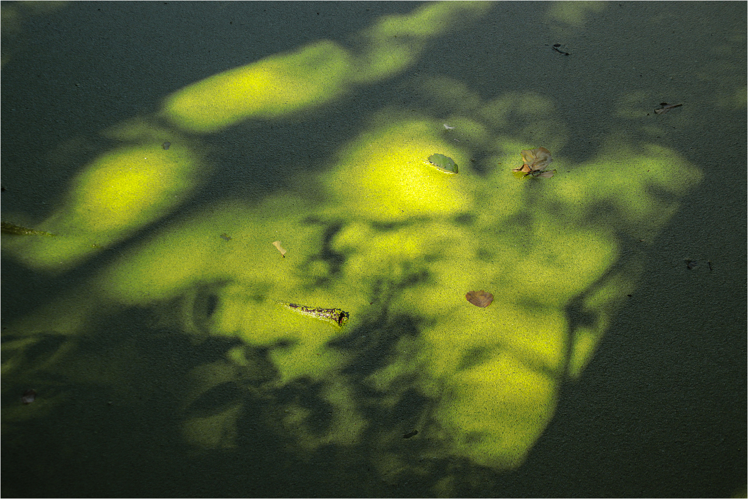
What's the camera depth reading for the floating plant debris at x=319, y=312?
about 1.4 metres
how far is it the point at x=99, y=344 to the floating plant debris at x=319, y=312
about 0.4 metres
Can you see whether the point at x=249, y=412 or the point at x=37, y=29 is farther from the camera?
the point at x=37, y=29
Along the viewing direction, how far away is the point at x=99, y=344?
about 1.3 metres
